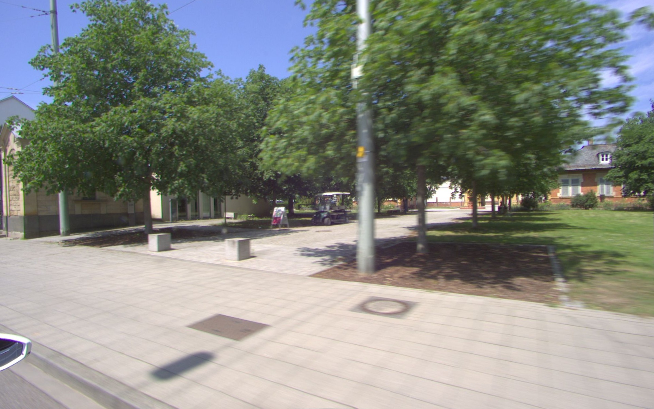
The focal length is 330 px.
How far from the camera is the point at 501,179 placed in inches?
219

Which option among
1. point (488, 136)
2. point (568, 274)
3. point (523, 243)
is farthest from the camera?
point (523, 243)

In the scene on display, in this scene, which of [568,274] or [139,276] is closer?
[568,274]

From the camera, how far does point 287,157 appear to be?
718 centimetres

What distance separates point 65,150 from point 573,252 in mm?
15524

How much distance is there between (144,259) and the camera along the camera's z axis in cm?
861

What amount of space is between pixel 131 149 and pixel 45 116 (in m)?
3.09

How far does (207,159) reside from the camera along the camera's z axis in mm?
12307

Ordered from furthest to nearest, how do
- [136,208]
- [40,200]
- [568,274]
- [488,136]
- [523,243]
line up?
[136,208] > [40,200] > [523,243] > [568,274] > [488,136]

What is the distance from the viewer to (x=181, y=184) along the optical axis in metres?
12.0

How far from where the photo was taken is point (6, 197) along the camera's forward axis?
1690cm

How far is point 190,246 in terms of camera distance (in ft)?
36.0

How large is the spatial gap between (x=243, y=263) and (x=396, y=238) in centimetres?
644

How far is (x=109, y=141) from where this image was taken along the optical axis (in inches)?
441

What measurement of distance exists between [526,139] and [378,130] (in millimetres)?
3015

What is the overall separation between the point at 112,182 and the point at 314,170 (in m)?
9.44

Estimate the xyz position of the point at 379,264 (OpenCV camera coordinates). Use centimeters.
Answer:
(118, 116, 753)

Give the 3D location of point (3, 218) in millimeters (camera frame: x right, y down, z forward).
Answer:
(-17240, 411, 17776)

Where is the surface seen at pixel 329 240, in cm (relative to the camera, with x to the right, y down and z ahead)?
(8, 103, 1198)

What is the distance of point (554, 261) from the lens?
7.31 m

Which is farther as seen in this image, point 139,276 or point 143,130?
point 143,130

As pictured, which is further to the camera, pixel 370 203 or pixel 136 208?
pixel 136 208

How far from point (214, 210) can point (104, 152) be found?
13534 millimetres
